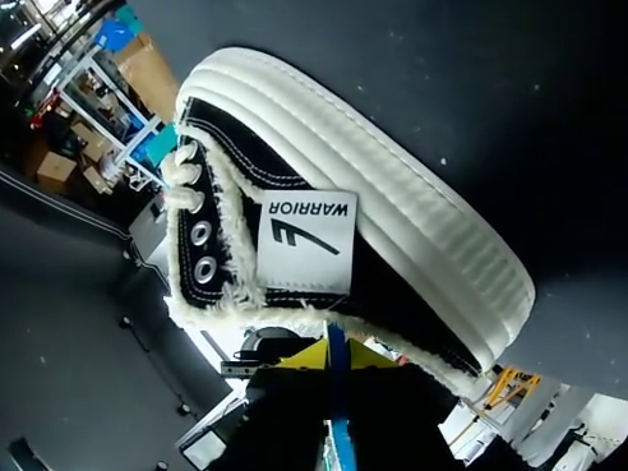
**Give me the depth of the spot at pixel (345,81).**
Roughly 3 in

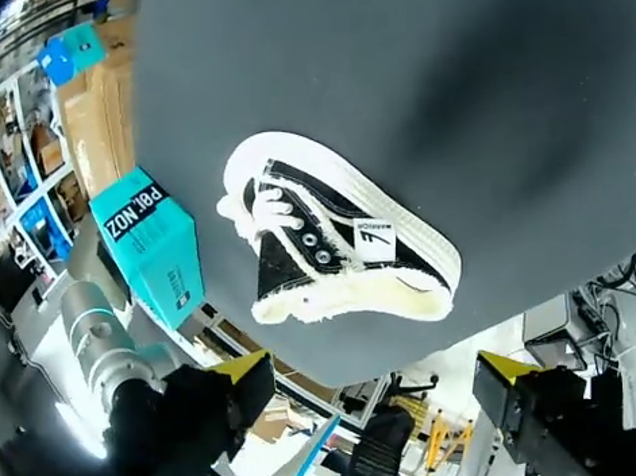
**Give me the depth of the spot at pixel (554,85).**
Roughly 5 in

